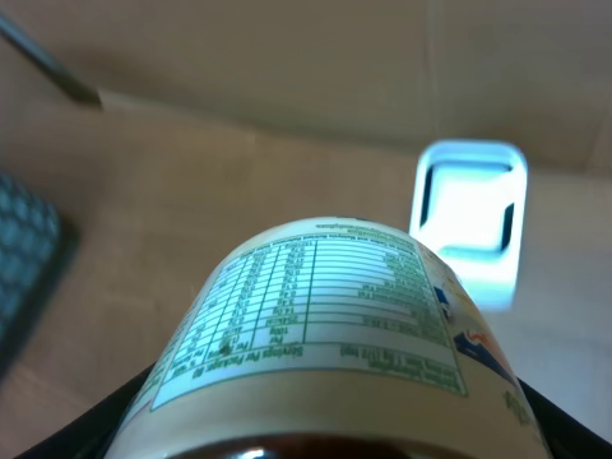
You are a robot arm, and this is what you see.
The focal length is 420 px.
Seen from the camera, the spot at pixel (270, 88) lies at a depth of 483 mm.
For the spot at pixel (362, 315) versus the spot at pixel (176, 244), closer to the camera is the spot at pixel (362, 315).
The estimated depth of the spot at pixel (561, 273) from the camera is 350 mm.
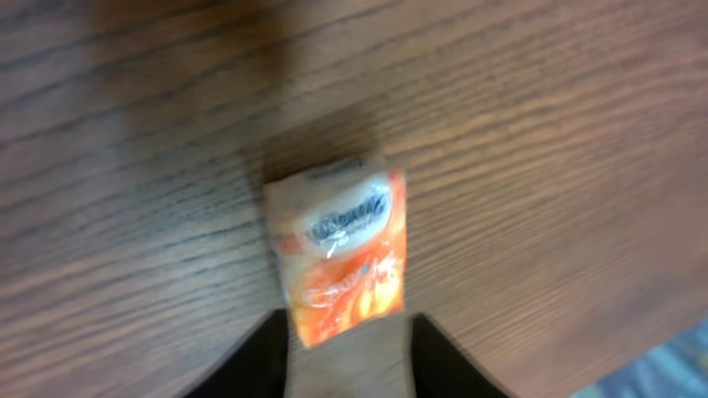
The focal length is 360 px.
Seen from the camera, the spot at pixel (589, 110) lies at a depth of 189 mm.
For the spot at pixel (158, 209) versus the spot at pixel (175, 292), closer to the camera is the spot at pixel (158, 209).
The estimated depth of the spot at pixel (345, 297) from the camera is 141 mm.
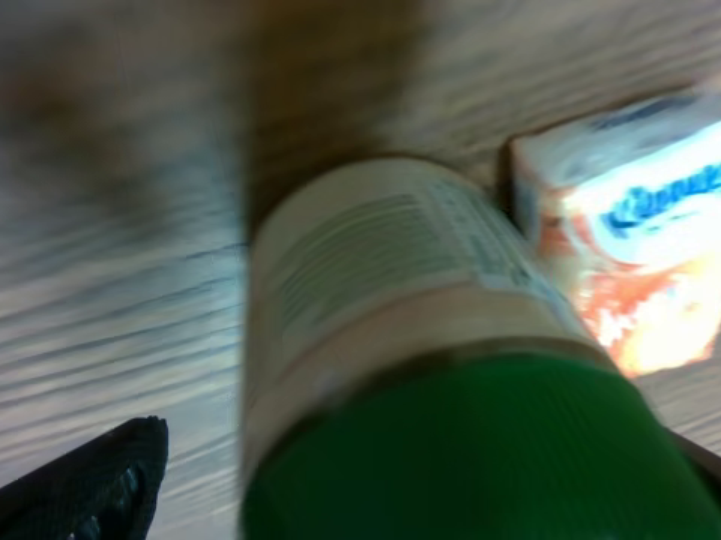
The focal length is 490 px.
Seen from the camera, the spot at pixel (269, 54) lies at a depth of 94 mm.
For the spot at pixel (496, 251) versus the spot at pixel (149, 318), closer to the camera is the spot at pixel (496, 251).
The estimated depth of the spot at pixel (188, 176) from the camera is 106 mm.
